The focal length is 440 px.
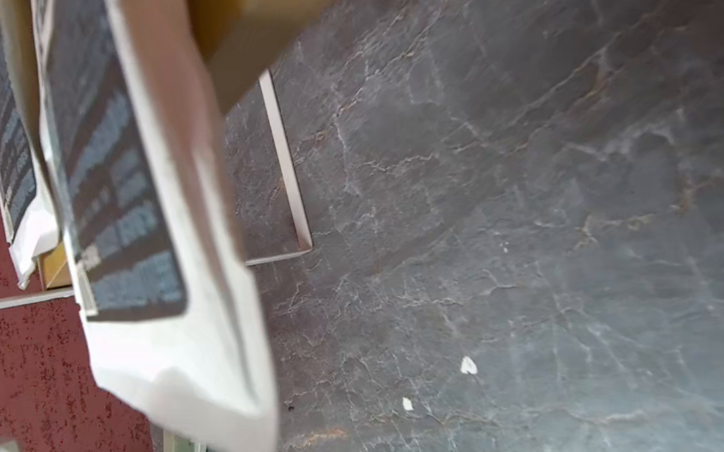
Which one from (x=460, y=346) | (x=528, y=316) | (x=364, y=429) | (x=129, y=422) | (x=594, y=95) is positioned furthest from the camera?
(x=129, y=422)

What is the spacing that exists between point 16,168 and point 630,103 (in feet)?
0.692

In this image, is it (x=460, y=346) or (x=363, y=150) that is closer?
(x=460, y=346)

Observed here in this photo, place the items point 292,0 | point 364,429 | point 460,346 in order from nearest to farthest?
point 292,0 < point 460,346 < point 364,429

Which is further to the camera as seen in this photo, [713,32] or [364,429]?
[364,429]

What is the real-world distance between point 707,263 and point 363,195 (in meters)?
0.153

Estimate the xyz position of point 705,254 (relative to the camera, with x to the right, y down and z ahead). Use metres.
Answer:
(0.112, 0.009, 0.167)

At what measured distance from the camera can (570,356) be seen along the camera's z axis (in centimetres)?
19.7

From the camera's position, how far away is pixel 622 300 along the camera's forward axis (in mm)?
184

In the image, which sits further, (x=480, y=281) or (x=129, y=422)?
(x=129, y=422)

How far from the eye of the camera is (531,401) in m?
0.209

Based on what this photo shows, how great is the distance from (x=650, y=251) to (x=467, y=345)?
8.6cm

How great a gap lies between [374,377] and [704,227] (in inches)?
6.70

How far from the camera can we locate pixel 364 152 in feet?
0.862

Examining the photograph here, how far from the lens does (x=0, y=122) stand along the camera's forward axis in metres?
0.134

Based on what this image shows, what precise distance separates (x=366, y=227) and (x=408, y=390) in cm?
8.9

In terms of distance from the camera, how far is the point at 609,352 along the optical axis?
0.188 metres

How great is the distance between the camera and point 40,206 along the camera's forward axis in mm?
117

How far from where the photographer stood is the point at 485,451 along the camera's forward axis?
225mm

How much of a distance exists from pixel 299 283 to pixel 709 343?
8.53 inches

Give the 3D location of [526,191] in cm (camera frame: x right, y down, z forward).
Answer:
(6.8, -1.3, 20.5)

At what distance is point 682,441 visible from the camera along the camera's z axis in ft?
0.573

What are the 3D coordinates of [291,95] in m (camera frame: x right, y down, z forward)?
(-0.050, -0.083, 0.303)
